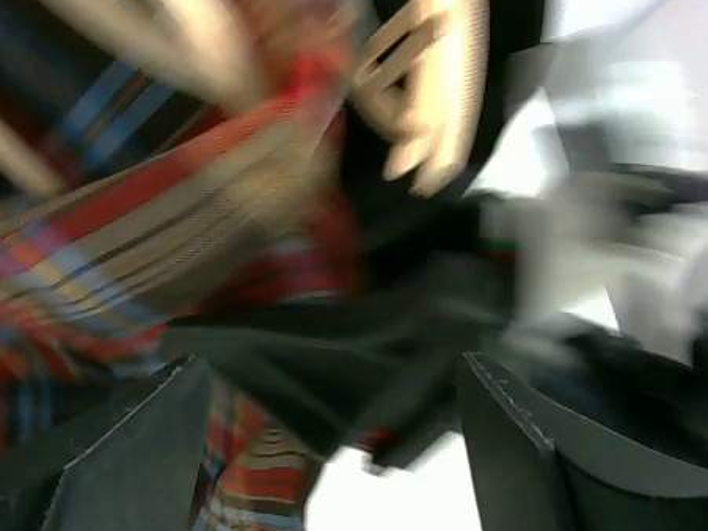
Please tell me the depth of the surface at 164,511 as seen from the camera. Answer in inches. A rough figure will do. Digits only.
4
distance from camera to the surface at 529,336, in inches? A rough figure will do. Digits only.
6
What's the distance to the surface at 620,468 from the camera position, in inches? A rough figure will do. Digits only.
3
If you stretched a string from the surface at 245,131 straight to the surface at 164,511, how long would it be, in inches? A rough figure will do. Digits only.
3
